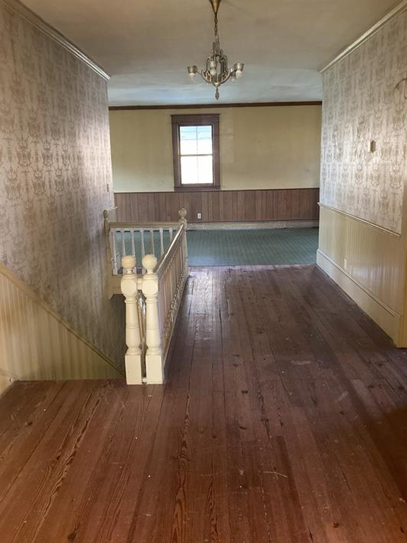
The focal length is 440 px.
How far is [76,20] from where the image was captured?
375 centimetres

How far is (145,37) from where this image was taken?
4254mm

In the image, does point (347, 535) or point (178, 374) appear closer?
point (347, 535)

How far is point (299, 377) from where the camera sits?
305 cm

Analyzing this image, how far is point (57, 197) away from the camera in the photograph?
13.7ft

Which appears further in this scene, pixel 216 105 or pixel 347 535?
pixel 216 105

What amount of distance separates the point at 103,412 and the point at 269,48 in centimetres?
414

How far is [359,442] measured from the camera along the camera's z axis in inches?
90.0

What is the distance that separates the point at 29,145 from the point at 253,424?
276 centimetres

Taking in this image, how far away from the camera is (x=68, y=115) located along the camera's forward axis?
4552 millimetres

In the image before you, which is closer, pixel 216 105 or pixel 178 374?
pixel 178 374

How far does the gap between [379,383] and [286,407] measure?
750mm

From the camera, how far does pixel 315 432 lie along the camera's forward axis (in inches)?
93.4

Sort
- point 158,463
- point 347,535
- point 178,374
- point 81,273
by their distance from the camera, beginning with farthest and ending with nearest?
point 81,273
point 178,374
point 158,463
point 347,535

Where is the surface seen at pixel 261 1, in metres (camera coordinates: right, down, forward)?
(0.45, -2.09, 3.37)

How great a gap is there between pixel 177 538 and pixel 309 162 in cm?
952

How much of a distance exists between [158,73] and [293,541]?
19.0ft

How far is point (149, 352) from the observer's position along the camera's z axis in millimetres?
2881

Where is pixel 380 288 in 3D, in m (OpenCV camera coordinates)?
(1.64, 0.16, 4.04)

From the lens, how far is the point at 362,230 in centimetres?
452

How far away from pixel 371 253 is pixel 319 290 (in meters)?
1.06

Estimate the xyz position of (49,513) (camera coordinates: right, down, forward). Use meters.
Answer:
(-0.64, 1.00, 1.83)

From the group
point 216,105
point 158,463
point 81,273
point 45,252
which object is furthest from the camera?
point 216,105
